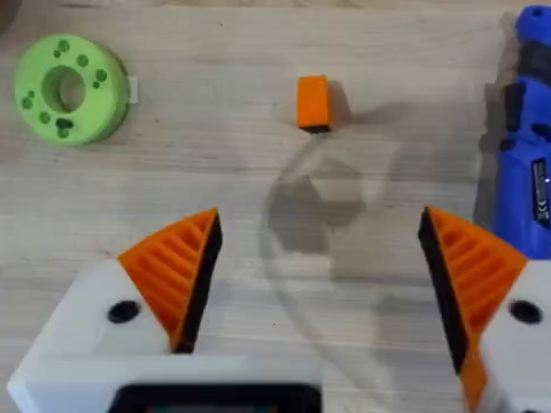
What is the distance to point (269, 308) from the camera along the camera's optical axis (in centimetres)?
37.1

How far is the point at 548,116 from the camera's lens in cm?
27.9

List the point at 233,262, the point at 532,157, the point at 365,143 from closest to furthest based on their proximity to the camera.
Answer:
the point at 532,157 → the point at 365,143 → the point at 233,262

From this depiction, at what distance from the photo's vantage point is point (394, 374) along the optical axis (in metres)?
0.360

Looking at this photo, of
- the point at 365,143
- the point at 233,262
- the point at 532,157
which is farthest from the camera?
the point at 233,262

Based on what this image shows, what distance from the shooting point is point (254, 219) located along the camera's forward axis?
1.191ft

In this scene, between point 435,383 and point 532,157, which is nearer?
point 532,157

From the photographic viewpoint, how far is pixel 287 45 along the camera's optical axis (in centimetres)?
34.0

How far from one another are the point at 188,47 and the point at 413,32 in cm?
18.4

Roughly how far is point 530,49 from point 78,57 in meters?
0.345

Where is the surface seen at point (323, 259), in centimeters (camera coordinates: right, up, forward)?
(4.1, -4.6, 35.8)

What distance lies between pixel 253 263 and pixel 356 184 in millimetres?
112

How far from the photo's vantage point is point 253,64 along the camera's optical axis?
34.7 cm

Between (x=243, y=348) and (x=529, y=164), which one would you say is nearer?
(x=529, y=164)

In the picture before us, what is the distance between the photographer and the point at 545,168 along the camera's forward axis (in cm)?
27.9

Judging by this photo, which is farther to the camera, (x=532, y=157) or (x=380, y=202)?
(x=380, y=202)

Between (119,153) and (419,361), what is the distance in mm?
315

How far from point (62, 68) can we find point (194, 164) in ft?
0.424

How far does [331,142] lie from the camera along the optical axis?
34.4 cm

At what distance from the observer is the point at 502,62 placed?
0.315 m

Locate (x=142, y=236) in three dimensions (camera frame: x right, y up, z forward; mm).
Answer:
(-116, -27, 382)

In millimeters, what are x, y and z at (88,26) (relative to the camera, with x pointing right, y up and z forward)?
(-156, 151, 365)

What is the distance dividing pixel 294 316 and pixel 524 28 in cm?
28.9
